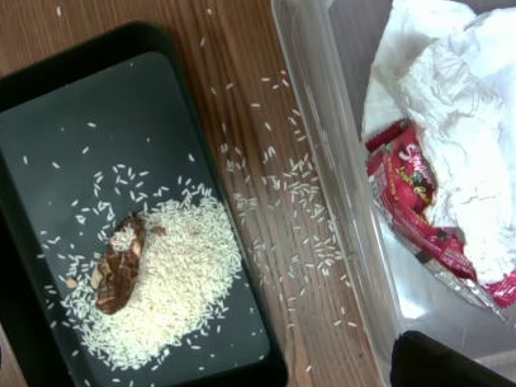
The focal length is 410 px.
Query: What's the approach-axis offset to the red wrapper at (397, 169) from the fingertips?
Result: approx. 17.7 cm
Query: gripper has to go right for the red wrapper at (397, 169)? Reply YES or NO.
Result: YES
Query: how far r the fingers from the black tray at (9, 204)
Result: approx. 27.3 cm
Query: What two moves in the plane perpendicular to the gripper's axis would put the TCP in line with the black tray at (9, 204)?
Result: left by 14.8 cm and down by 7.2 cm
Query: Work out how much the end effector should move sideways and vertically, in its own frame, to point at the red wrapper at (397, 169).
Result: right by 12.8 cm and down by 2.5 cm
